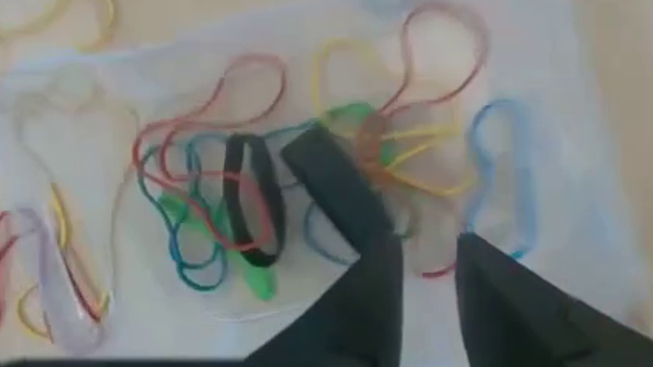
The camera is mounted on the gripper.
Input: How far away from the viewer does the point at (358, 171) sit? Reply in plain English.
Output: Somewhere near 22 cm.
Input: How far is the point at (169, 99) from me, looking through this camera? Reply in plain English.
Output: It's roughly 25 cm from the lens.
Input: what is distance of the point at (265, 308) to the camera
Reply in plain English.
Output: Close to 25 cm.
